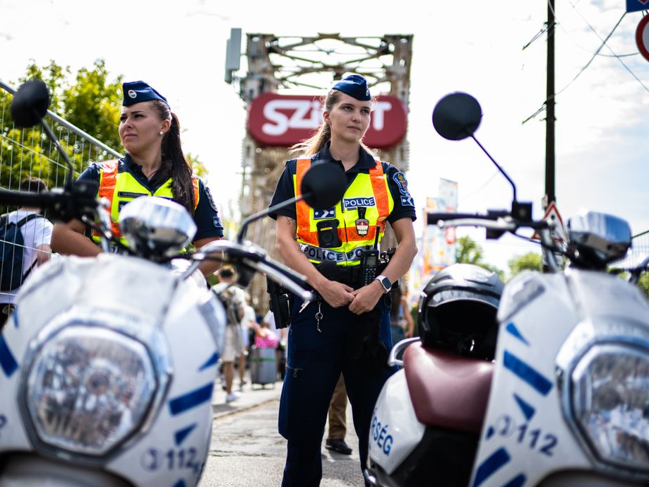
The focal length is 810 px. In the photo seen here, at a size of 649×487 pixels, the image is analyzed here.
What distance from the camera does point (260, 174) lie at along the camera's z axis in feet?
107

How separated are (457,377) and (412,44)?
31.4 metres

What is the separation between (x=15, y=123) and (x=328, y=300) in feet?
4.98

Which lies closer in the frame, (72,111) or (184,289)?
(184,289)

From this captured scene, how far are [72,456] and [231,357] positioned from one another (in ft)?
34.4

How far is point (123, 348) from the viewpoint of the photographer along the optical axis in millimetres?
1750

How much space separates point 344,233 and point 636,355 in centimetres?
196

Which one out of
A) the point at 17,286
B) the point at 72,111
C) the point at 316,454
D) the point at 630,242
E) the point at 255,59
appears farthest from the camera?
the point at 255,59

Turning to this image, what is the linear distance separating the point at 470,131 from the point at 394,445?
1.01 metres

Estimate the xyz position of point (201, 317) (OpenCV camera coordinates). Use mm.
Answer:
(-307, 183, 2009)

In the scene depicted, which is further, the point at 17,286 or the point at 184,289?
the point at 17,286

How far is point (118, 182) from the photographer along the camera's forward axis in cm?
349

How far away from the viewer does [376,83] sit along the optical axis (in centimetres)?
3272

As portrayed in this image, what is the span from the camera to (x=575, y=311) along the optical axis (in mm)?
1965

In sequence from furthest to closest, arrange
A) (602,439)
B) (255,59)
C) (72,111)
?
(255,59), (72,111), (602,439)

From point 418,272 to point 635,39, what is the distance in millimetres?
31252

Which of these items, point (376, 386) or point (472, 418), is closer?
point (472, 418)

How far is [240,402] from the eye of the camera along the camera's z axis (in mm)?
12092

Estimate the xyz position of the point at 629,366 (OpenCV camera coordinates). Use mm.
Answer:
(676, 272, 1817)

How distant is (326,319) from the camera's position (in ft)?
11.5

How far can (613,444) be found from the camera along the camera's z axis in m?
1.79

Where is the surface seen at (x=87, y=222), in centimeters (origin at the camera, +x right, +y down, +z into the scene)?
(-69, -6, 234)

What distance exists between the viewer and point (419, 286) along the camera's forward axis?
37.1 m
